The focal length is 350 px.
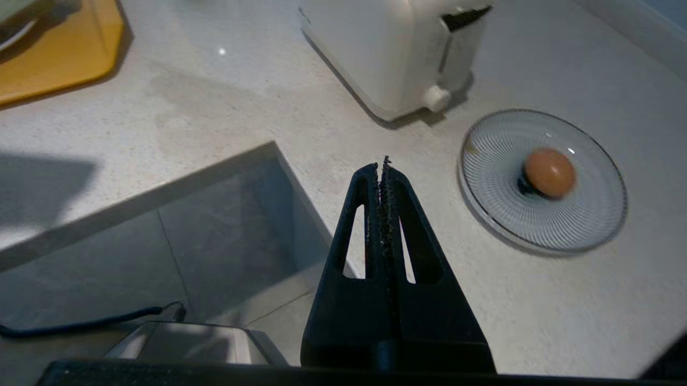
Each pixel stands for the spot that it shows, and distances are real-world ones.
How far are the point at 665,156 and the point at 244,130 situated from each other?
20.69 inches

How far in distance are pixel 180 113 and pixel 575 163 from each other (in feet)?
1.53

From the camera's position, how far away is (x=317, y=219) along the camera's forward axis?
1.197 ft

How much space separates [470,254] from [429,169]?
0.11 m

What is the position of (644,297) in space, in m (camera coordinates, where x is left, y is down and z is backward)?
(-0.298, 0.106, -0.343)

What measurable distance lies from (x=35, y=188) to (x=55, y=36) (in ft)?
0.76

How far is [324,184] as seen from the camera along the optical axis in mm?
376

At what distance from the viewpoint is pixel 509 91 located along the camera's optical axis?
471 millimetres

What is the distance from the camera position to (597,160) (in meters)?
0.40

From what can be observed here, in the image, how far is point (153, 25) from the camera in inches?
18.66

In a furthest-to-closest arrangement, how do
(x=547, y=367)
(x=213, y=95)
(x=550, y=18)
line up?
(x=550, y=18), (x=213, y=95), (x=547, y=367)

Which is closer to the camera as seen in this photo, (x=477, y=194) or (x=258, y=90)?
(x=477, y=194)

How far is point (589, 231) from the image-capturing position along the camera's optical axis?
36.0 centimetres

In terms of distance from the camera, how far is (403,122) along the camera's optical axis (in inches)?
16.83

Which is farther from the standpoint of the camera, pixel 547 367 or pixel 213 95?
pixel 213 95

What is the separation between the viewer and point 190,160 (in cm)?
37.5

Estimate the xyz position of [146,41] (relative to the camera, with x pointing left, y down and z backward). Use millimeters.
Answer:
(267, -201, -458)
